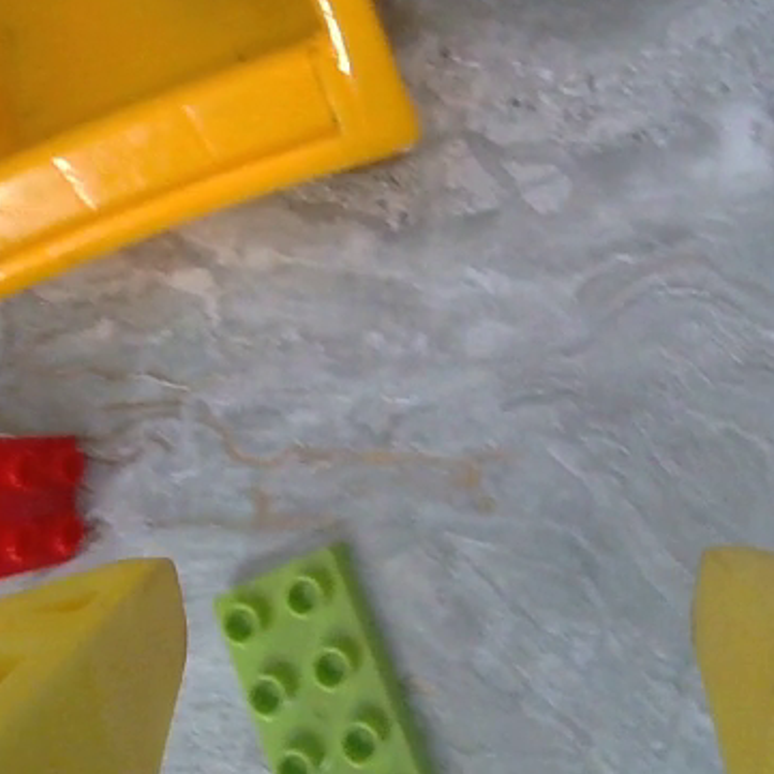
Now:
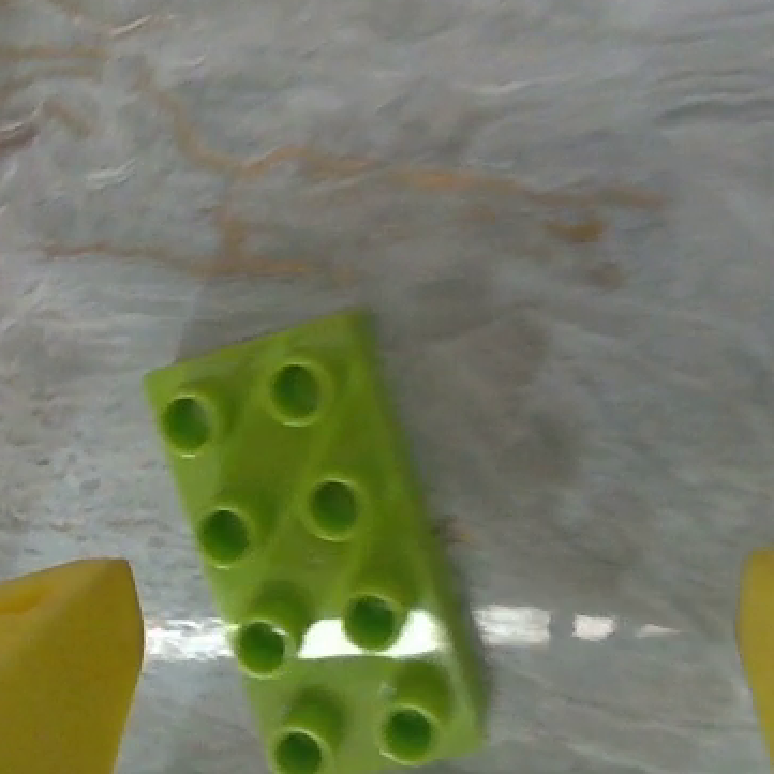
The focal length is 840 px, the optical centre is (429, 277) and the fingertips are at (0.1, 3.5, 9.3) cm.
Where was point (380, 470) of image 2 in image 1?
[357, 641]
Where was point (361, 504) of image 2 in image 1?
[346, 665]
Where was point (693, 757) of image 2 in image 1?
out of view
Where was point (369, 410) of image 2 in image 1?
[346, 602]
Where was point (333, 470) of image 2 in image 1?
[328, 644]
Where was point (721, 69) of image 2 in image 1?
[532, 375]
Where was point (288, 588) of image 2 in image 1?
[307, 730]
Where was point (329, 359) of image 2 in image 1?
[321, 573]
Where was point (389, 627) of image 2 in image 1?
[372, 748]
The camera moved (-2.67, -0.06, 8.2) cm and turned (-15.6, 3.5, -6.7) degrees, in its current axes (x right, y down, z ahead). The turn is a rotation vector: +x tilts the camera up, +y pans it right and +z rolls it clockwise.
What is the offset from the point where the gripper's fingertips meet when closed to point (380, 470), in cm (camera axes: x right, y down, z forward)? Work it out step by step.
In image 1: (357, 641)
Lens distortion: small
Corrected for the turn = (357, 641) rotated by (15.6, -3.5, 6.7) degrees = (285, 382)
Disparity in x = 285 - 380 = -95 px
Pixels from centre = 285 - 429 = -144 px
Depth = (focal length * move right - pixels from centre * move ahead) / disparity = (840 * (-2.67) - (-144) * 8.2) / (-95) = (-2242.8 - (-1180.8)) / (-95) = -1062 / (-95) = 11.2 cm
Right of the camera = (x - centre x) * depth / focal length = (380 - 429) * 11.2 / 840 = -0.7 cm
Down from the camera = (y - centre y) * depth / focal length = (470 - 277) * 11.2 / 840 = 2.6 cm
Offset = (right, down, depth) - fingertips = (-0.7, 2.6, 11.2) - (0.1, 3.5, 9.3) = (-0.8, -0.9, 1.9) cm
Would the fingertips close on that exact spot? no
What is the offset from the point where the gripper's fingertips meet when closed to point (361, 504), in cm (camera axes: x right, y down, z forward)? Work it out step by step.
In image 1: (346, 665)
Lens distortion: small
Corrected for the turn = (346, 665) rotated by (15.6, -3.5, 6.7) degrees = (273, 402)
Disparity in y = 402 - 504 = -102 px
Pixels from centre = 402 - 277 = 125 px
Depth = (focal length * move down - pixels from centre * move ahead) / disparity = (840 * (-0.06) - 125 * 8.2) / (-102) = (-50.4 - 1025) / (-102) = -1075.4 / (-102) = 10.5 cm
Right of the camera = (x - centre x) * depth / focal length = (361 - 429) * 10.5 / 840 = -0.8 cm
Down from the camera = (y - centre y) * depth / focal length = (504 - 277) * 10.5 / 840 = 2.8 cm
Offset = (right, down, depth) - fingertips = (-0.8, 2.8, 10.5) - (0.1, 3.5, 9.3) = (-0.9, -0.7, 1.2) cm
Would the fingertips close on that exact spot? maybe
